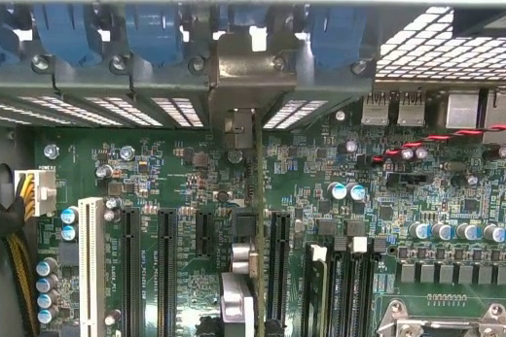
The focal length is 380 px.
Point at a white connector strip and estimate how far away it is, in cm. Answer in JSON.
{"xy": [88, 274], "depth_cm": 20.5}
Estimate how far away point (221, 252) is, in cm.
21.3
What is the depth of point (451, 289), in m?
0.213
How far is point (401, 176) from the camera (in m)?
0.196
